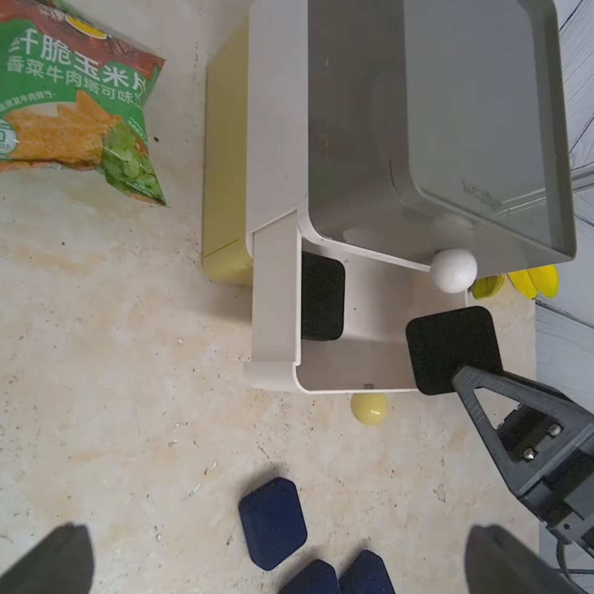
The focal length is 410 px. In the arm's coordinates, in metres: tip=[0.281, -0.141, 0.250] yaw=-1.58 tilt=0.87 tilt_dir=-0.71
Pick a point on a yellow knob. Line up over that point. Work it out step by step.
Yellow knob: at (363, 409)
Going straight down, the gripper lands at: (60, 430)
Offset right in the picture: about 0.189 m
Offset up in the picture: about 0.010 m
Picture right, in the arm's axes = (cos(yaw), sin(yaw)) = (cos(-1.58), sin(-1.58)) = (-0.009, -1.000)
Picture up, in the arm's axes = (-sin(yaw), cos(yaw)) = (1.000, -0.009)
Move = offset right * picture right + offset up * picture up = 0.189 * (-0.009, -1.000) + 0.010 * (1.000, -0.009) = (0.008, -0.189) m
Goal = tip + move = (0.281, -0.141) + (0.008, -0.189) = (0.289, -0.330) m
Distance to move = sqrt(0.008^2 + (-0.189)^2) = 0.189 m
Already lined up (within 0.02 m)? 0.189 >= 0.02, so no
